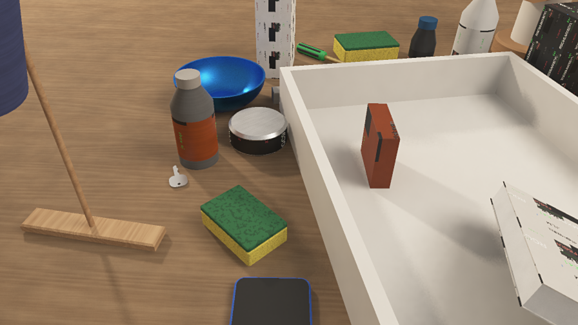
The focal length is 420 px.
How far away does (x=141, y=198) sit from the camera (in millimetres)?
530

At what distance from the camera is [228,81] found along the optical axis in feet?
2.468

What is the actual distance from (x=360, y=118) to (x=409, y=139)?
0.088 meters

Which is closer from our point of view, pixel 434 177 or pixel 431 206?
pixel 431 206

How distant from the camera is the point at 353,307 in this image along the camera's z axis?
15.20 inches

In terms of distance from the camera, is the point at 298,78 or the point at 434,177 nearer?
the point at 434,177

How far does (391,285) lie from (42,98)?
0.374 m

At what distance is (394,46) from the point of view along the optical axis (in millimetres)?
834

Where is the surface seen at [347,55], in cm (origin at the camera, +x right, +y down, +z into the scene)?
(11.3, -20.9, 82.4)

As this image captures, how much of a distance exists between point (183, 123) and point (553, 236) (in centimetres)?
41.5

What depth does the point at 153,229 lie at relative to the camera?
47.4 centimetres

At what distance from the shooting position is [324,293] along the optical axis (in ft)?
1.399

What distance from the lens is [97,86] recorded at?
75.6cm

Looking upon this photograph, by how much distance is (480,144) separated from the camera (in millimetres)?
631

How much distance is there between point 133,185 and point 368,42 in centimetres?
53.1

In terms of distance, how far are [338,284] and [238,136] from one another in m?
0.254

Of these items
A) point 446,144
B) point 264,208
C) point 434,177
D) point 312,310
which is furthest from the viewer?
point 446,144

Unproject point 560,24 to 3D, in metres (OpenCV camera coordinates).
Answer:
(0.410, -0.209, 0.640)

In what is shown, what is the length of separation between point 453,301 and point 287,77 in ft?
1.242

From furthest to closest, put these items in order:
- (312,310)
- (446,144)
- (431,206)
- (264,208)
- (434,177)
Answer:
1. (446,144)
2. (434,177)
3. (431,206)
4. (264,208)
5. (312,310)

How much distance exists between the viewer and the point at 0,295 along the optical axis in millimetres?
418

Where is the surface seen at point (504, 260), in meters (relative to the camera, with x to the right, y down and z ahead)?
(0.233, 0.107, 0.459)
